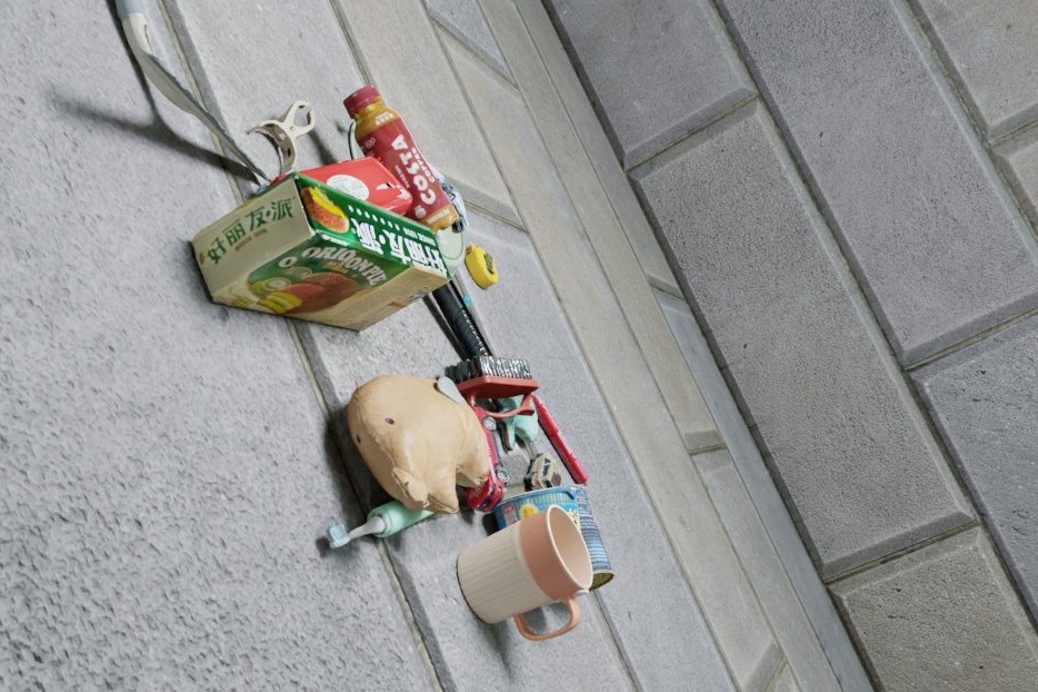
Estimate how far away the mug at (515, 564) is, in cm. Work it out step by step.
Opposite edges: (467, 605), (588, 549)
True size across the view ≈ 12.7 cm
Size in the image = √((588 − 467)² + (605 − 549)²) = 133 px
Focal length ≈ 1020 px
Distance from the camera = focal length × true size / size in the image = 1020 × 12.7 / 133 = 97.4 cm
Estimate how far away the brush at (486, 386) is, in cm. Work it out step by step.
Opposite edges: (444, 373), (539, 386)
True size across the view ≈ 11.0 cm
Size in the image = √((539 − 444)² + (386 − 373)²) = 96 px
Distance from the camera = focal length × true size / size in the image = 1020 × 11.0 / 96 = 116.9 cm
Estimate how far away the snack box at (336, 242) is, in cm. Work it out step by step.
Opposite edges: (198, 232), (449, 281)
True size across the view ≈ 22.6 cm
Size in the image = √((449 − 198)² + (281 − 232)²) = 256 px
Distance from the camera = focal length × true size / size in the image = 1020 × 22.6 / 256 = 90.0 cm
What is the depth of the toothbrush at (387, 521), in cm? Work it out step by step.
Opposite edges: (330, 547), (422, 509)
True size across the view ≈ 8.7 cm
Size in the image = √((422 − 330)² + (547 − 509)²) = 100 px
Distance from the camera = focal length × true size / size in the image = 1020 × 8.7 / 100 = 88.7 cm
